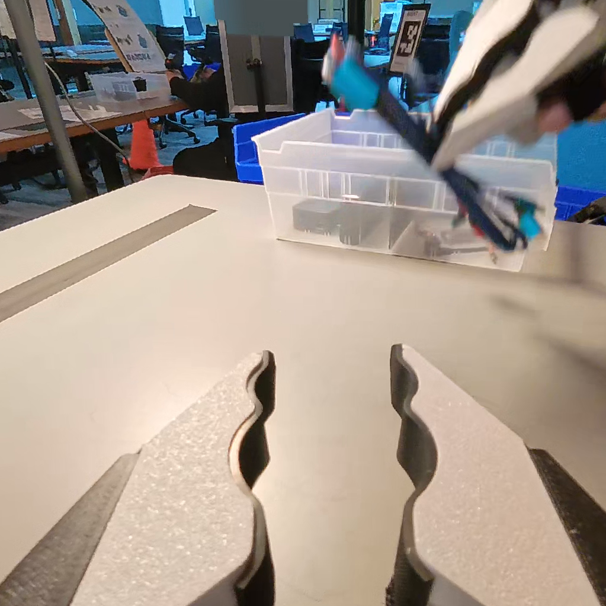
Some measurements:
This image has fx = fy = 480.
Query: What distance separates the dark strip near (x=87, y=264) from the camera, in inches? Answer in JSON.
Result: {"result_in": 20.4}
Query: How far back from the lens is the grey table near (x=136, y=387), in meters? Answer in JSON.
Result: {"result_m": 0.327}
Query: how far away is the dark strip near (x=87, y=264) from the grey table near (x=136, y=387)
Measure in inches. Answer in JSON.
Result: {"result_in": 9.3}
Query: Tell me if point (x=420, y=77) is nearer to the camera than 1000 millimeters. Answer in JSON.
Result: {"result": false}
